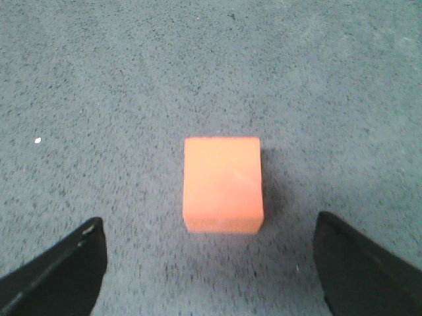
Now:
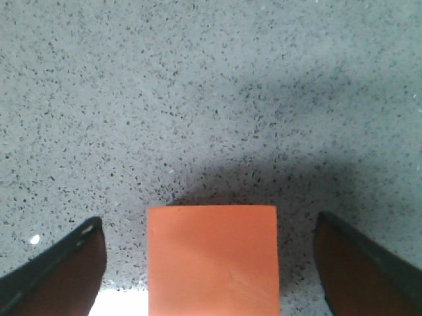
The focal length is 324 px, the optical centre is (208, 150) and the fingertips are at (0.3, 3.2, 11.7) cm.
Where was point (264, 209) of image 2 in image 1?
[252, 139]
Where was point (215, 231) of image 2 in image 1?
[223, 150]
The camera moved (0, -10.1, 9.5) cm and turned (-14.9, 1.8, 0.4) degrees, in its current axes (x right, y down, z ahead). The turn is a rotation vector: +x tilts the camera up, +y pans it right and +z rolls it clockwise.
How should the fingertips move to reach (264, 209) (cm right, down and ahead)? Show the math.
Match in image 1: (252, 139)
Lens distortion: small
Corrected for the turn = (252, 139) rotated by (14.9, -1.8, -0.4) degrees = (243, 52)
Disparity in y = 52 - 209 = -157 px
Pixels from centre = 52 - 150 = -98 px
Depth = (focal length · move down - pixels from centre · move ahead) / disparity = (324 · (-10.1) - (-98) · 9.5) / (-157) = (-3272.4 - (-931)) / (-157) = -2341.4 / (-157) = 14.9 cm
Right of the camera = (x - centre x) · depth / focal length = (264 - 208) · 14.9 / 324 = 2.6 cm
Down from the camera = (y - centre y) · depth / focal length = (209 - 150) · 14.9 / 324 = 2.7 cm
Offset = (right, down, depth) - fingertips = (2.6, 2.7, 14.9) - (0.3, 3.2, 11.7) = (2.3, -0.5, 3.2) cm
Is that point where the fingertips would close? no
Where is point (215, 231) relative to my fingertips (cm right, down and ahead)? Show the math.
Match in image 1: (223, 150)
Lens distortion: small
Corrected for the turn = (223, 150) rotated by (14.9, -1.8, -0.4) degrees = (213, 64)
Disparity in y = 64 - 231 = -167 px
Pixels from centre = 64 - 150 = -86 px
Depth = (focal length · move down - pixels from centre · move ahead) / disparity = (324 · (-10.1) - (-86) · 9.5) / (-167) = (-3272.4 - (-817)) / (-167) = -2455.4 / (-167) = 14.7 cm
Right of the camera = (x - centre x) · depth / focal length = (215 - 208) · 14.7 / 324 = 0.3 cm
Down from the camera = (y - centre y) · depth / focal length = (231 - 150) · 14.7 / 324 = 3.7 cm
Offset = (right, down, depth) - fingertips = (0.3, 3.7, 14.7) - (0.3, 3.2, 11.7) = (0.0, 0.5, 3.0) cm
Is that point where the fingertips would close? no
